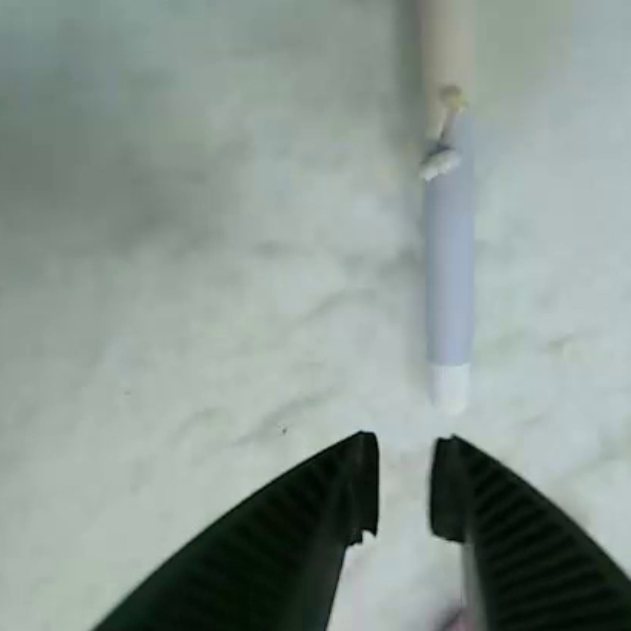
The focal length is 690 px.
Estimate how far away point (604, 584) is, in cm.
8.9
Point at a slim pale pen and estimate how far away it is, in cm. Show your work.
Location: (447, 269)
Edge pixels: (423, 203), (475, 202)
Size in pixels = √((475 - 423)² + (203 - 202)²) = 52 px
Real size ≈ 1.4 cm
Depth = focal length · real size / size in pixels = 690 · 1.4 / 52 = 18.6 cm
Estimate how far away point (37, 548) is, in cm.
21.3
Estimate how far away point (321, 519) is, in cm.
11.4
